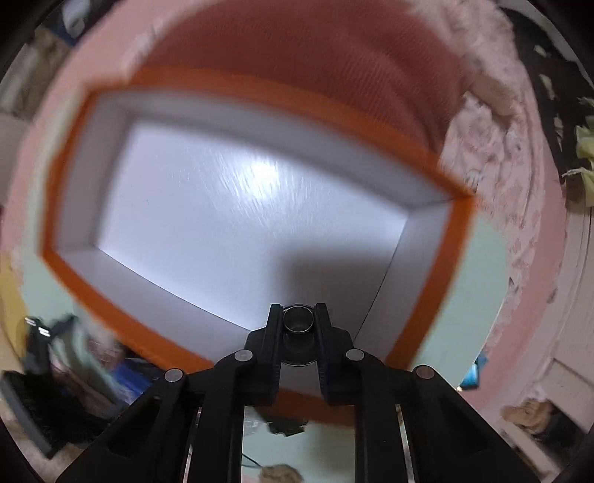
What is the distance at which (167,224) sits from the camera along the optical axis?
0.533 ft

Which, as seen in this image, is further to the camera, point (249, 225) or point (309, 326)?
point (249, 225)

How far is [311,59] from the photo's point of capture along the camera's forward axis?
12.5 centimetres

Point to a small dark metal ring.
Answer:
(298, 320)

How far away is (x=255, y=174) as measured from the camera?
14.7 cm

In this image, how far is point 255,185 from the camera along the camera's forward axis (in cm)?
14.8

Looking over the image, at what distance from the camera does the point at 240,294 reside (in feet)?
0.53

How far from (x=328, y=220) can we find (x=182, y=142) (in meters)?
0.13

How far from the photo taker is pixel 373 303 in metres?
0.14

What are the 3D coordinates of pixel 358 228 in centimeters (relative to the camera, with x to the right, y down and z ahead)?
(4.2, -1.4, 14.2)

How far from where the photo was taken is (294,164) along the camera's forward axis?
0.14m

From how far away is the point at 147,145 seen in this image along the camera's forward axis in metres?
0.15

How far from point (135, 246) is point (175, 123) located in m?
0.11

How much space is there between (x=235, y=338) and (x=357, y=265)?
0.328 feet

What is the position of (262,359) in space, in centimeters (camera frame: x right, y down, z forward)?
(-1.1, 4.0, 7.6)

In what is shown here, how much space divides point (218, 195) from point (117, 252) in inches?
5.14
